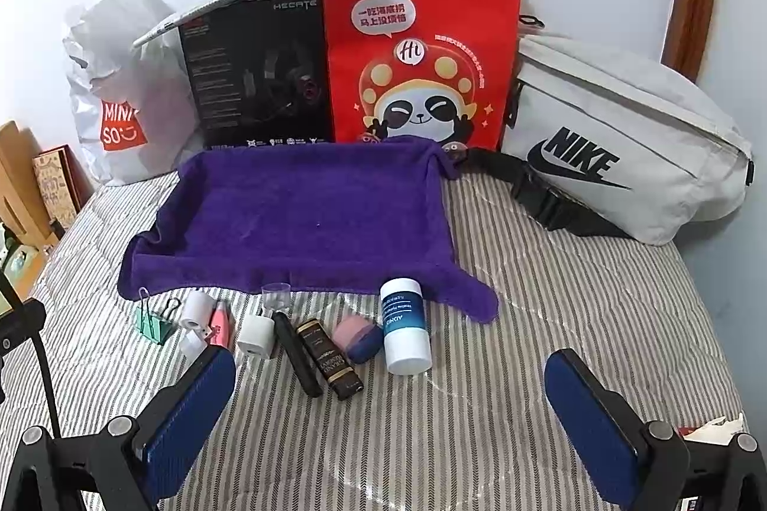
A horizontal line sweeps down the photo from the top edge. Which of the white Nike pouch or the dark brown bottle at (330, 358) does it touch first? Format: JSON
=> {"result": "the white Nike pouch"}
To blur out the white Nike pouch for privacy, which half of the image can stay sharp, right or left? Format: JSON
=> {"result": "left"}
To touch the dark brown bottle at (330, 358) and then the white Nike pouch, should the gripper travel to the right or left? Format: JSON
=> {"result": "right"}
